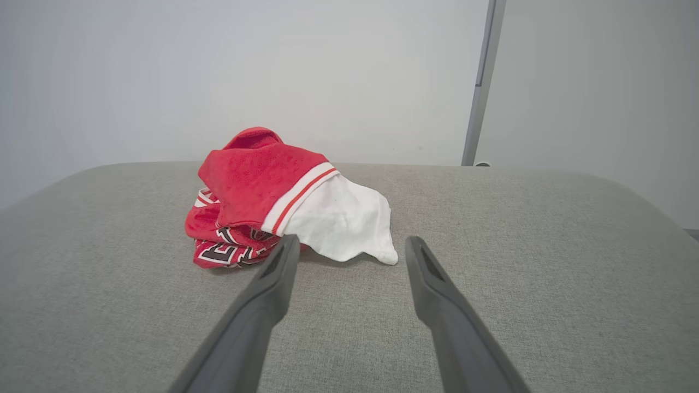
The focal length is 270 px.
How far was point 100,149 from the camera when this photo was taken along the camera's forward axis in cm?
75.7

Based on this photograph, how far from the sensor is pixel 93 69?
2.092 ft

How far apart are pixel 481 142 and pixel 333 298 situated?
23.28 inches

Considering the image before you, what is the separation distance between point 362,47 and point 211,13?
0.325 meters

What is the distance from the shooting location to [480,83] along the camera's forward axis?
1.898ft

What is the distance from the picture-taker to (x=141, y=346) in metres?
0.214

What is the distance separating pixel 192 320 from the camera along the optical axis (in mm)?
229

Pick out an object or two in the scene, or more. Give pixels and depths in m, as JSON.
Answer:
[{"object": "garment", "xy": [283, 201], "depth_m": 0.238}]

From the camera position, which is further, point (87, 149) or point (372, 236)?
point (87, 149)

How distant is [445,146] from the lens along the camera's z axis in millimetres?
643

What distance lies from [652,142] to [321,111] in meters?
0.764

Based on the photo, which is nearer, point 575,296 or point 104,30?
point 575,296

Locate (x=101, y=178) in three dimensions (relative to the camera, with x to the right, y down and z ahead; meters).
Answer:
(-0.481, -0.033, 0.514)

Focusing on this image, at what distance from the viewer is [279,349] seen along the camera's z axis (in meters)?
0.205

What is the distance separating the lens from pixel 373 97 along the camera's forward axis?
1.981 feet

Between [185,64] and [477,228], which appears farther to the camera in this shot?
[185,64]

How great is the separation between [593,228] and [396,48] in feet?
1.491

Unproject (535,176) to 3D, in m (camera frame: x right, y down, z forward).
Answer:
(0.290, -0.030, 0.414)
